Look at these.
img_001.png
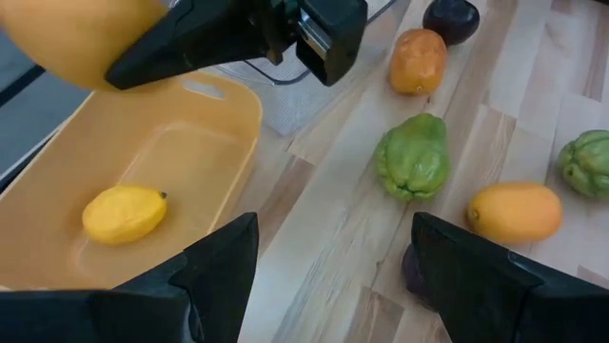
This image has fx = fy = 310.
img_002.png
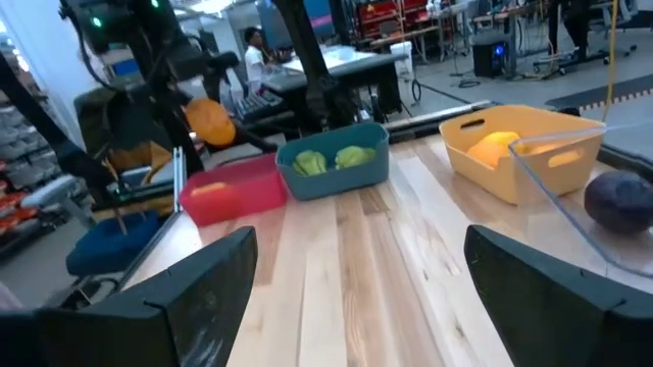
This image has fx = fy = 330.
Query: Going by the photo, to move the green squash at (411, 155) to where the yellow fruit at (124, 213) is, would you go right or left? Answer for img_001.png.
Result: left
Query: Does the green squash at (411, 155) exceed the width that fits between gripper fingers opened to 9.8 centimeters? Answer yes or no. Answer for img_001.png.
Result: no
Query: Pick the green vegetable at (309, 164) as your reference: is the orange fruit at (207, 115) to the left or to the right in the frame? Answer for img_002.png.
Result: left
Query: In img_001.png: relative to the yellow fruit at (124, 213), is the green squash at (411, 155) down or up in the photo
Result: up
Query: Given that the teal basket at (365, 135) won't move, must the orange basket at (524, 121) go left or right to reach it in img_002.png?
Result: left
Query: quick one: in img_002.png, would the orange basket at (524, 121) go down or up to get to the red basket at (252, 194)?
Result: down
